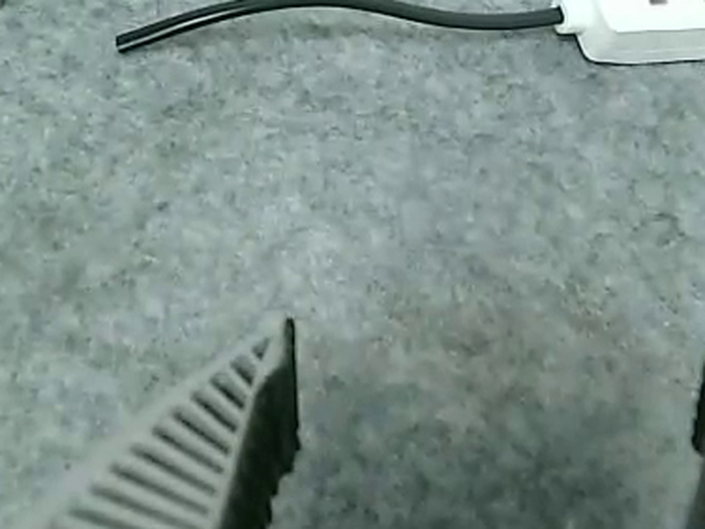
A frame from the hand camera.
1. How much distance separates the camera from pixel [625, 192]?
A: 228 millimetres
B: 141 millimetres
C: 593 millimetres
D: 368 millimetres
A
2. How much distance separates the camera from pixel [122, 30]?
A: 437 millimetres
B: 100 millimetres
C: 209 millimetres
C
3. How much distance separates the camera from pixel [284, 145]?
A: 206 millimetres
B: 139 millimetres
A
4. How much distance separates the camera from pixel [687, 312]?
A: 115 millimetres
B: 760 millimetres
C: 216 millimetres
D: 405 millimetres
C
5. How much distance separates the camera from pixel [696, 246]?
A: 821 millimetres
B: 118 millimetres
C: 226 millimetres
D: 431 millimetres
C
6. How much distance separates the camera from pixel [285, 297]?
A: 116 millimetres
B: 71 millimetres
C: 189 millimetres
C
